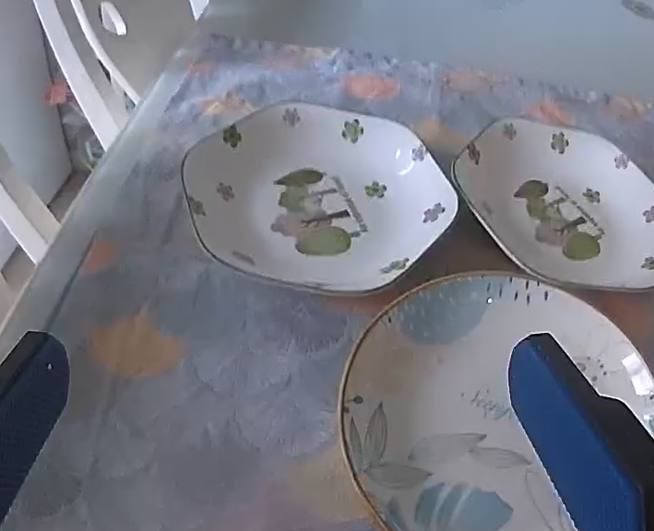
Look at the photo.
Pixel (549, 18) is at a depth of 736 mm.
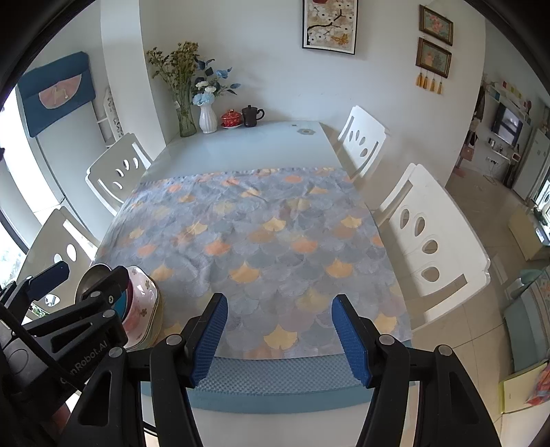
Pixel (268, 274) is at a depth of 424 mm.
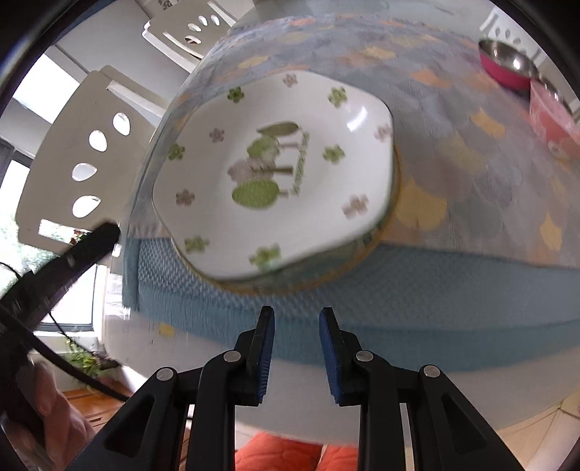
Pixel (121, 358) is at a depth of 214 mm.
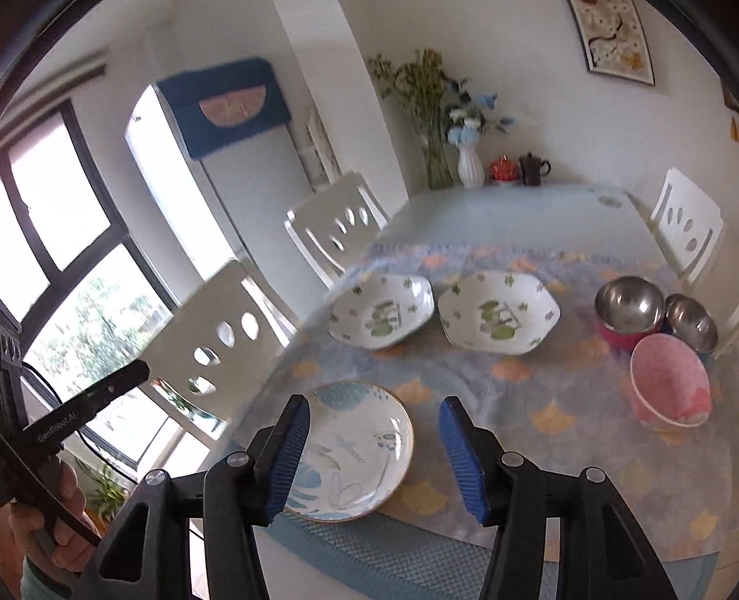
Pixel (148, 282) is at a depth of 1376 mm.
